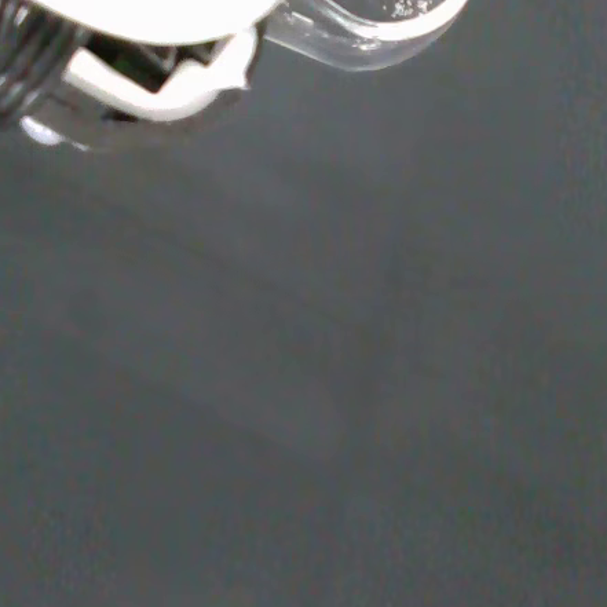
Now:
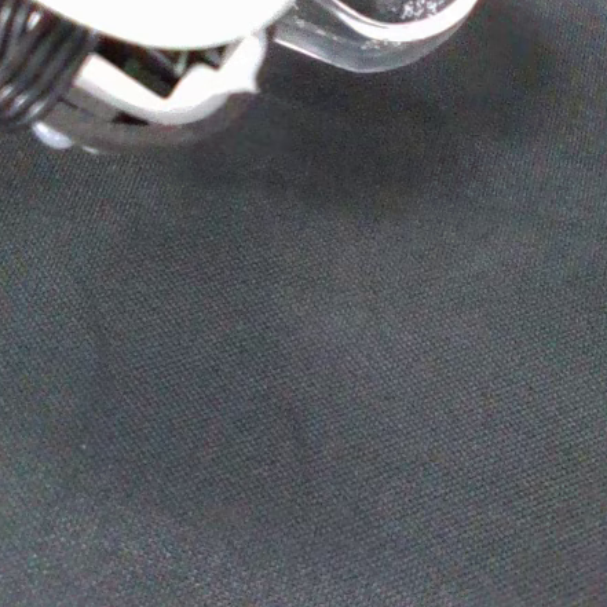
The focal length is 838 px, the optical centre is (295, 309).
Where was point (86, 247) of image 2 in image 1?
[95, 264]
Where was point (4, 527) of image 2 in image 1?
[55, 368]
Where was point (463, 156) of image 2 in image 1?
[250, 254]
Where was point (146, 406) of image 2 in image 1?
[113, 332]
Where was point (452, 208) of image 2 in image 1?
[242, 275]
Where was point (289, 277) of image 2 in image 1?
[174, 291]
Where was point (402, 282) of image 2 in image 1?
[218, 301]
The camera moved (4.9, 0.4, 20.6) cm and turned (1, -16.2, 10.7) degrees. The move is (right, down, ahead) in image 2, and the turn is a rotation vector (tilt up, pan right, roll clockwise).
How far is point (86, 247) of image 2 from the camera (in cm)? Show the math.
Match in image 1: (95, 264)
Lens distortion: small
Without the rotation = (95, 264) rotated by (-1, 16.2, -10.7) degrees = (331, 295)
Parallax in x = 331 − 86 = 245 px
Pixels from centre = 331 − 295 = 36 px
Depth = (focal length × move right − pixels from centre × move ahead) / parallax = (838 × 4.9 − 36 × 20.6) / 245 = (4106.2 − 741.6) / 245 = 3364.6 / 245 = 13.7 cm
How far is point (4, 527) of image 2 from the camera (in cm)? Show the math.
Match in image 1: (55, 368)
Lens distortion: small
Without the rotation = (55, 368) rotated by (-1, 16.2, -10.7) degrees = (312, 401)
Parallax in x = 312 − 4 = 308 px
Pixels from centre = 312 − 295 = 17 px
Depth = (focal length × move right − pixels from centre × move ahead) / parallax = (838 × 4.9 − 17 × 20.6) / 308 = (4106.2 − 350.2) / 308 = 3756 / 308 = 12.2 cm
